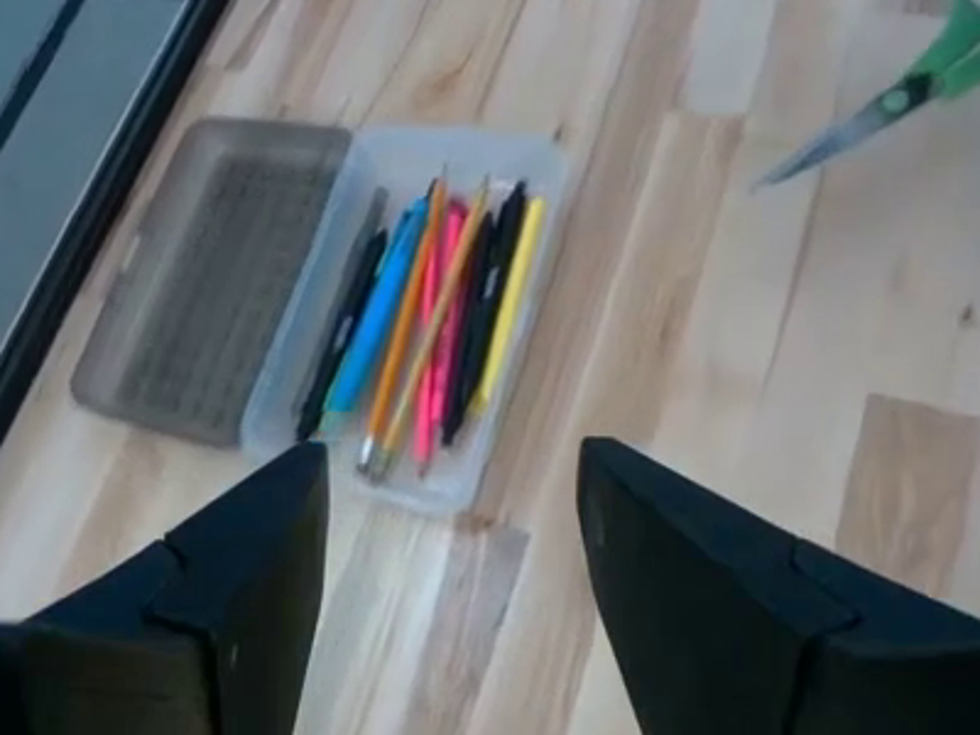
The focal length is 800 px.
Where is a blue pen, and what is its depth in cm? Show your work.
Position in the image: (383, 307)
Edges: (338, 413), (424, 202)
Span in the image = √((424 - 338)² + (413 - 202)²) = 228 px
Physical span ≈ 13.5 cm
Depth = focal length · physical span / span in the image = 800 · 13.5 / 228 = 47.4 cm
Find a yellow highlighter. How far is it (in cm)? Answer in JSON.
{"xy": [535, 207], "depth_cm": 46.1}
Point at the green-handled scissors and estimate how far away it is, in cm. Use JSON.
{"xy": [976, 55], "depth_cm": 36.2}
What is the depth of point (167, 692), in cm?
5.2
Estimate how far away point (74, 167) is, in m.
1.936
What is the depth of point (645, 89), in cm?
48.0
